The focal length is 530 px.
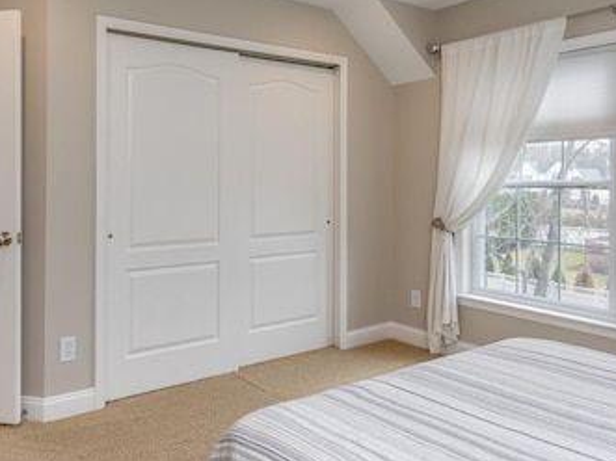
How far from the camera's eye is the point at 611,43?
3126 millimetres

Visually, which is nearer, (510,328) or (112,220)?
(112,220)

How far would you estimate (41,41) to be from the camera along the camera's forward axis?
2430 mm

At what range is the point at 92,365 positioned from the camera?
2.75m

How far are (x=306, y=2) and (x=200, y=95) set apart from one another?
3.48 ft

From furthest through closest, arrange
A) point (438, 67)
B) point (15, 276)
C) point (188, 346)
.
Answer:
point (438, 67) > point (188, 346) > point (15, 276)

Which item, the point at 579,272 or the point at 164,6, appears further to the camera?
the point at 579,272

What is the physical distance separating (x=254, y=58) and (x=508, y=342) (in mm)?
2211

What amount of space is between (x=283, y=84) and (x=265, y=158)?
0.53 m

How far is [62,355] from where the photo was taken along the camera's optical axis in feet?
8.64

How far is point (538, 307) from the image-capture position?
3.63m

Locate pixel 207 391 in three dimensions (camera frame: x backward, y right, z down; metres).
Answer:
(-3.13, -0.60, 0.92)

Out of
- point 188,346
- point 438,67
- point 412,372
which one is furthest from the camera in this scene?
point 438,67

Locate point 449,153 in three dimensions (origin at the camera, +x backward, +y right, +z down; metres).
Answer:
(-3.79, 0.92, -0.54)

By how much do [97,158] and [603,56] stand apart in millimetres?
2840

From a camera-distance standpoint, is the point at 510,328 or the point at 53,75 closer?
the point at 53,75

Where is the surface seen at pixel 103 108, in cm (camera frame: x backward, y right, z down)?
(-267, -110, -65)

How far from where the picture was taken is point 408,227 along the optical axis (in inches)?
164

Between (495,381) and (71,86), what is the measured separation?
7.42 feet

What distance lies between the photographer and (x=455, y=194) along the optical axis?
378 centimetres

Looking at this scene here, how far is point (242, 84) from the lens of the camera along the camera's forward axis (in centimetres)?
333

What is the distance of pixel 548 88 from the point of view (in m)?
3.39

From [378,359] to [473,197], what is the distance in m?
1.24
